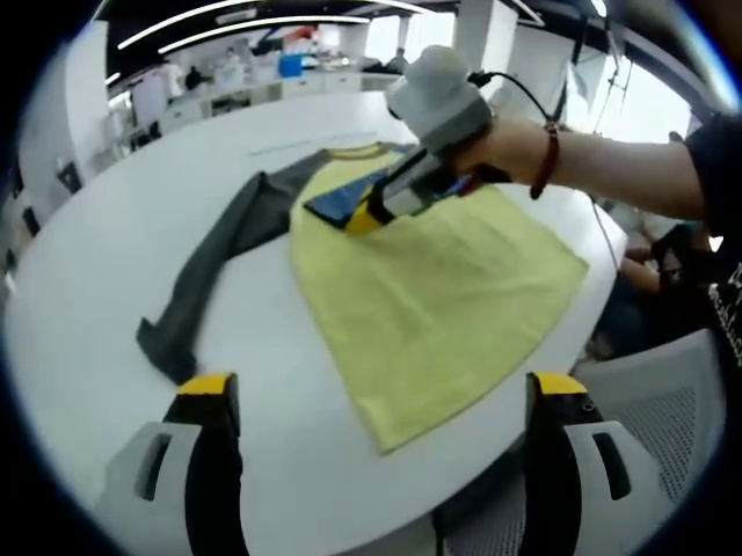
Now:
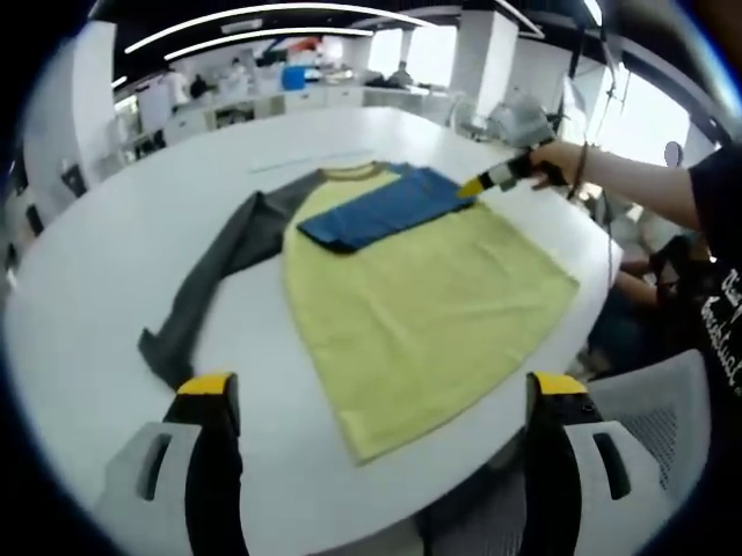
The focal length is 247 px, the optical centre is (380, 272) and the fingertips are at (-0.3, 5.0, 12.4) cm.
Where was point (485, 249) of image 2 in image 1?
[494, 229]
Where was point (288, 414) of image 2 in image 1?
[301, 401]
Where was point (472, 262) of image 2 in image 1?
[483, 241]
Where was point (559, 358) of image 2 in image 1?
[572, 342]
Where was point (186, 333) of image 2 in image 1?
[188, 320]
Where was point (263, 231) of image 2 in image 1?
[268, 210]
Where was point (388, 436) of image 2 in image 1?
[411, 422]
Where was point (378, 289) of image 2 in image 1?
[391, 267]
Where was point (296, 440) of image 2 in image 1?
[311, 430]
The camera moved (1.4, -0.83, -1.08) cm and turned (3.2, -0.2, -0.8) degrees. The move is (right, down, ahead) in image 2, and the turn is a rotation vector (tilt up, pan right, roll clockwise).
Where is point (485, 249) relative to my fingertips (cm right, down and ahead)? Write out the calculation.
Same point in image 1: (494, 229)
Lens distortion: too large to triangulate
Depth ≈ 31.8 cm
Right of the camera ≈ 14.4 cm
Down from the camera ≈ -3.2 cm
Offset = (right, down, depth) - fingertips = (14.4, -3.2, 31.8) - (-0.3, 5.0, 12.4) = (14.7, -8.2, 19.4) cm
If I closed now, would that point be between the fingertips? no
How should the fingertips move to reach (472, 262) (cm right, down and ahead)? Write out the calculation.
Same point in image 1: (483, 241)
Lens distortion: too large to triangulate
Depth ≈ 29.6 cm
Right of the camera ≈ 11.5 cm
Down from the camera ≈ -1.3 cm
Offset = (right, down, depth) - fingertips = (11.5, -1.3, 29.6) - (-0.3, 5.0, 12.4) = (11.8, -6.3, 17.2) cm
If I closed now, would that point be between the fingertips? no
